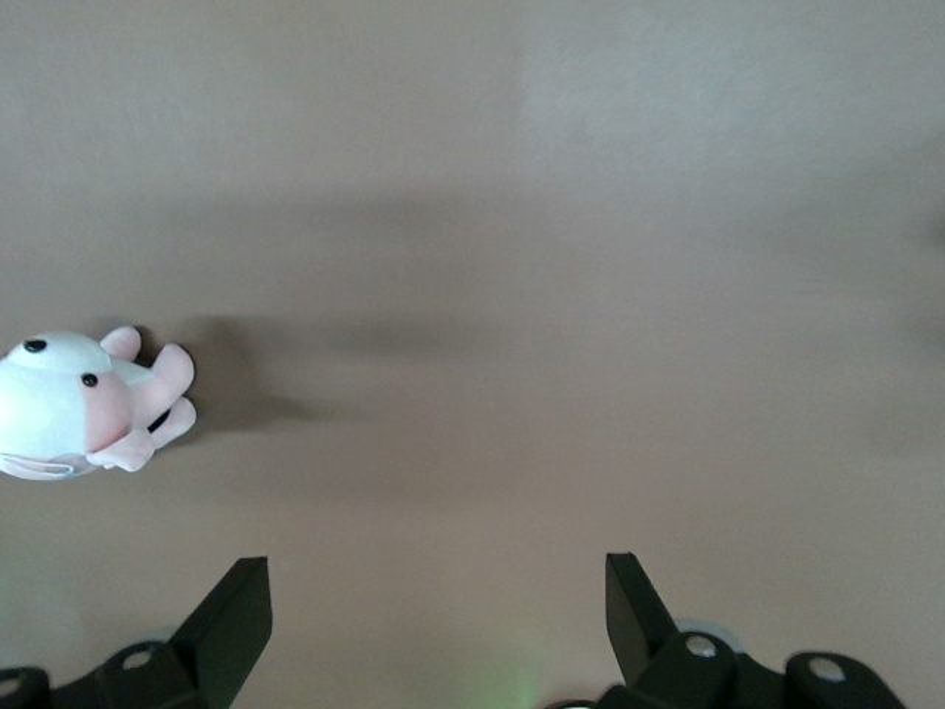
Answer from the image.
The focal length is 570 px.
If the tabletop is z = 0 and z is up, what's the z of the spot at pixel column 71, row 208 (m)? 0.000 m
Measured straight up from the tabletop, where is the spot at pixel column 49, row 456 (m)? 0.156 m
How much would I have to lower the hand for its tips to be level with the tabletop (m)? 0.358 m
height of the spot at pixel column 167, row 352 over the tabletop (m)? 0.020 m
